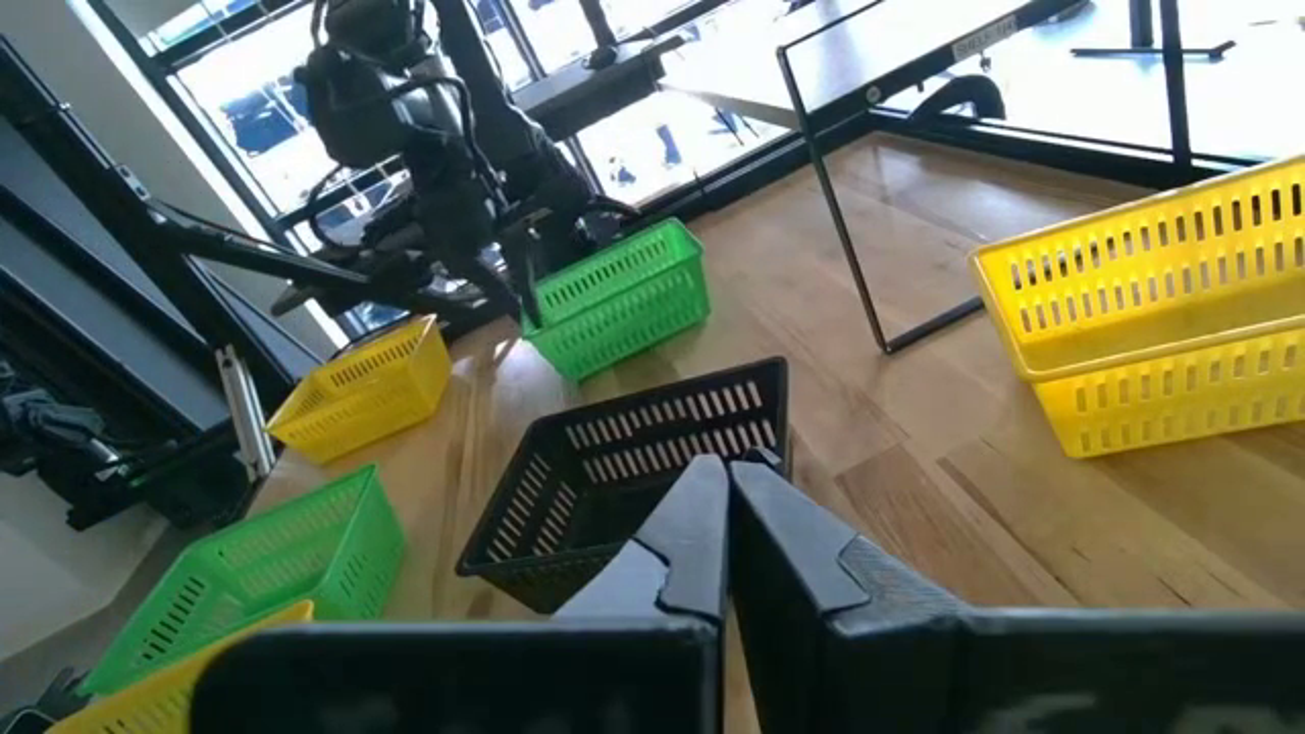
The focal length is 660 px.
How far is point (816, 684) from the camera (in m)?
0.062
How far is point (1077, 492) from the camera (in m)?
0.259
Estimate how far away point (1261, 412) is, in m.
0.245
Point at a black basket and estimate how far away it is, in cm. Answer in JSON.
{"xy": [604, 455], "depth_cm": 38.2}
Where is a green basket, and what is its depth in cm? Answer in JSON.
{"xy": [266, 571], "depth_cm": 44.7}
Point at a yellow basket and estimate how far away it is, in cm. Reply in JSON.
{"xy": [1144, 296], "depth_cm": 32.0}
